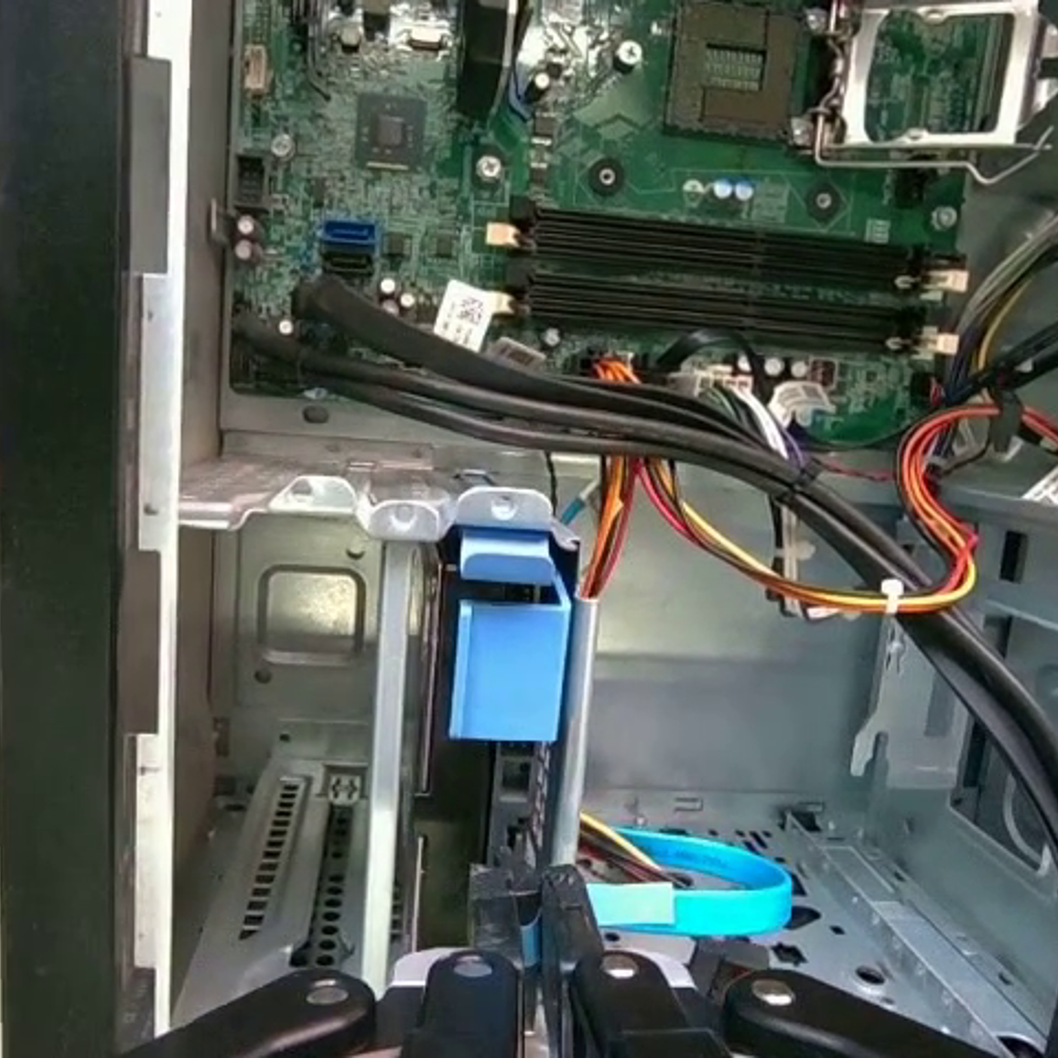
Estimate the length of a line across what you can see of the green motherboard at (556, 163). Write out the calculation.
Actual span ≈ 24.3 cm
Edges: (235, 94), (950, 248)
Span in pixels = √((950 − 235)² + (248 − 94)²) = 731 px
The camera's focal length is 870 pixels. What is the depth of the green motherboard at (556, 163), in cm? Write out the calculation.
Distance from the camera = focal length × actual span ÷ span in pixels = 870 × 24.3 ÷ 731 = 28.9 cm
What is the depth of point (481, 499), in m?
0.16
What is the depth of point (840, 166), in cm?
28.7
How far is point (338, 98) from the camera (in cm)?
27.3
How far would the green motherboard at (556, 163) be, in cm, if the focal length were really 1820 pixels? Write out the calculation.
Distance from the camera = focal length × actual span ÷ span in pixels = 1820 × 24.3 ÷ 731 = 60.5 cm
